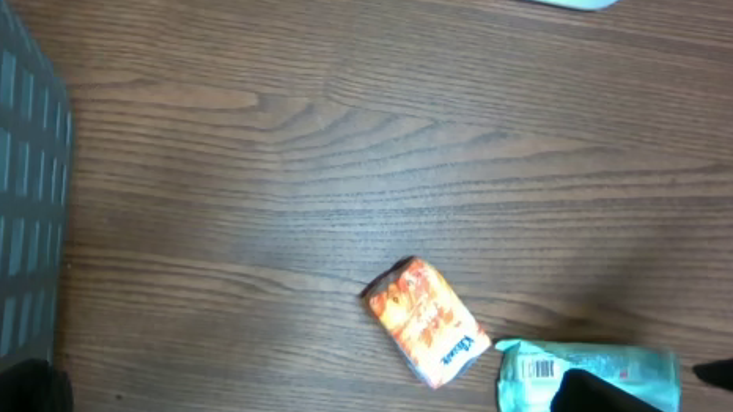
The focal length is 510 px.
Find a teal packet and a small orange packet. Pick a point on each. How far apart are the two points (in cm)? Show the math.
Teal packet: at (639, 368), depth ≈ 34.5 cm
Small orange packet: at (439, 335), depth ≈ 33.8 cm
Gap across the image ≈ 14.1 cm
Depth gap = 34.5 - 33.8 = 0.7 cm
Total distance = √(gap across the image² + depth gap²) = √(14.1² + 0.7²) = 14.1 cm
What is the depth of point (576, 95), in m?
0.389
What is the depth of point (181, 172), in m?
0.359
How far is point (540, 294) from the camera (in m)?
0.376
